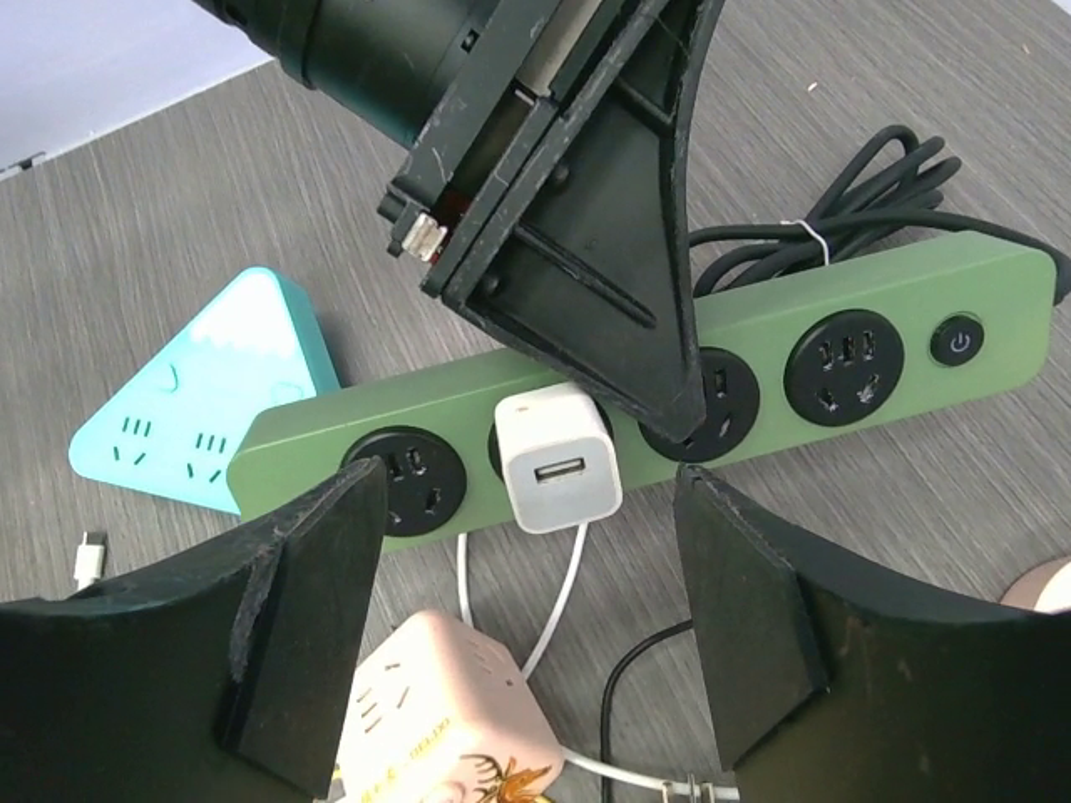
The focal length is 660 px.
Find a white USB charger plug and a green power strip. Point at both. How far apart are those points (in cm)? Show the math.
White USB charger plug: at (556, 444), depth ~ 15.8 cm
Green power strip: at (998, 283), depth ~ 18.7 cm
Gap in the image plane ~ 13.6 cm
Depth gap = 18.7 - 15.8 = 2.9 cm
Distance = sqrt(gap in the image plane**2 + depth gap**2) = sqrt(13.6**2 + 2.9**2) = 13.9 cm
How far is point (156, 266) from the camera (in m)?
0.390
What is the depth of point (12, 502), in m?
0.342
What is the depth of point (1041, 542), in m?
0.269
